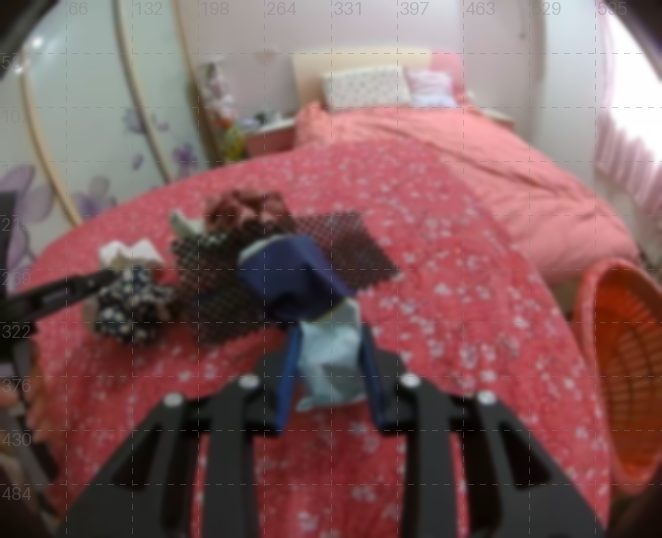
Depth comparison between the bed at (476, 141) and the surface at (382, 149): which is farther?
the bed at (476, 141)

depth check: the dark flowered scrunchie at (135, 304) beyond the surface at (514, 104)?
no

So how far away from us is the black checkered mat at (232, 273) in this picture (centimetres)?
16.0 cm

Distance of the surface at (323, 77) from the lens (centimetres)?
151.6 cm

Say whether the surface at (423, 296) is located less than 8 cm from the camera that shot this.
no

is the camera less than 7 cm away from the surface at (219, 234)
no

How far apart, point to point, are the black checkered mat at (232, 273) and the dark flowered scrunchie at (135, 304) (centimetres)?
7.8 cm

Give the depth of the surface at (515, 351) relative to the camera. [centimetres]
12.3 cm

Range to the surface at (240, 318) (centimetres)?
16.1 cm

